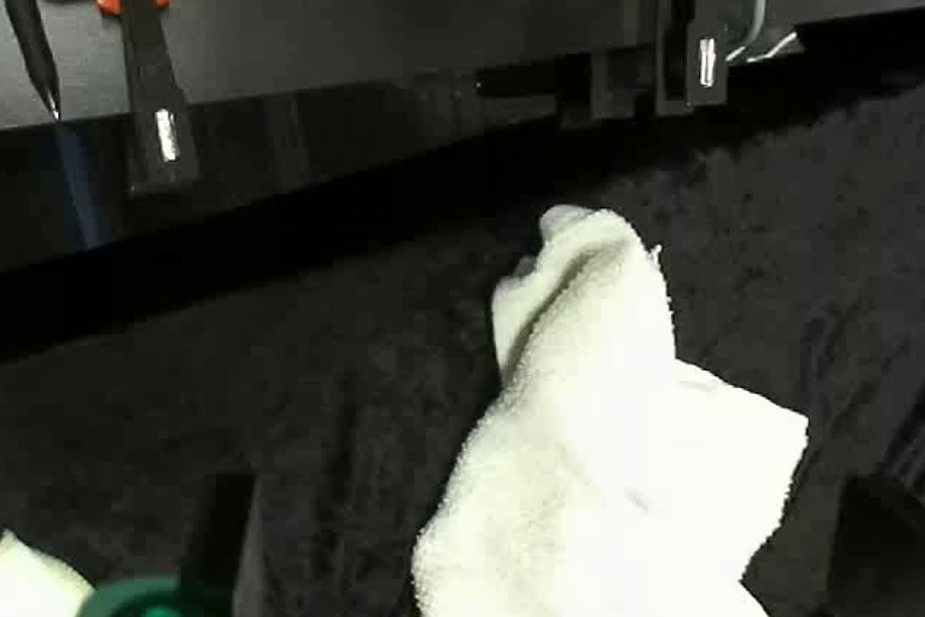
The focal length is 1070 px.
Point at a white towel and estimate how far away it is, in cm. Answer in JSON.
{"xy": [606, 517], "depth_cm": 47.1}
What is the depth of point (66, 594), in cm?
45.4
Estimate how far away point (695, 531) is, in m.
0.484
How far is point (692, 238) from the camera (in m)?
0.495
